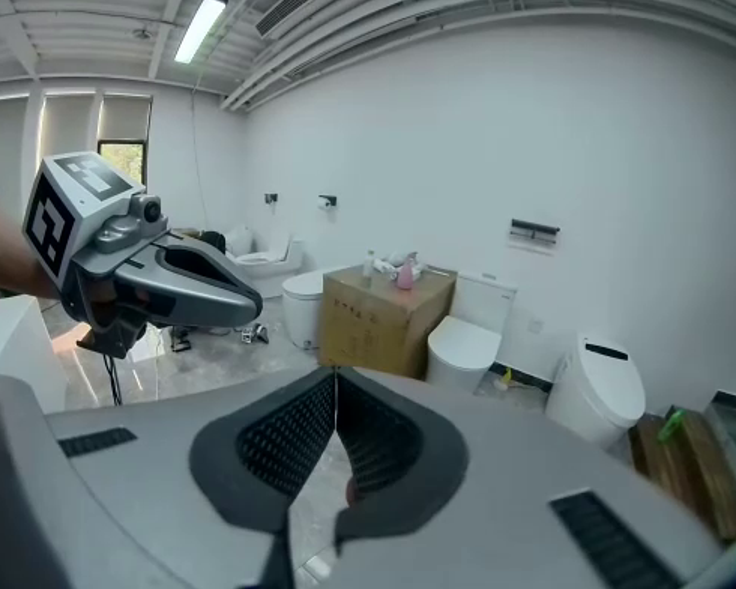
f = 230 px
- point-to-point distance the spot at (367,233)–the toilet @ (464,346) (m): 1.3
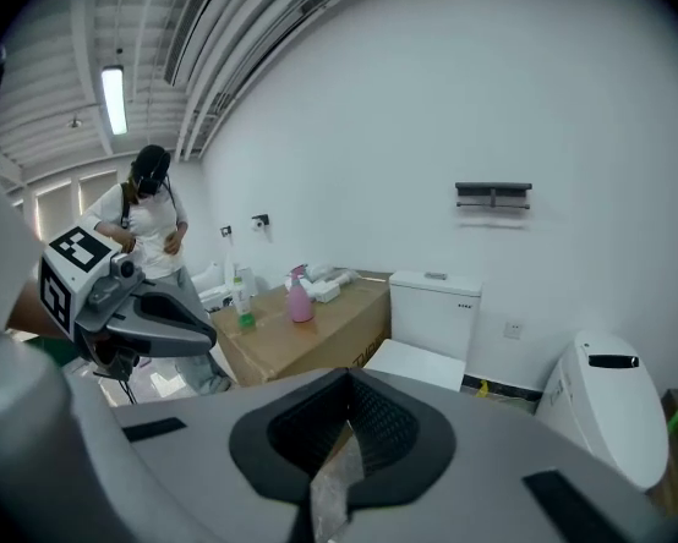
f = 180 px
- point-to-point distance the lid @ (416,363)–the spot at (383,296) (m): 0.3
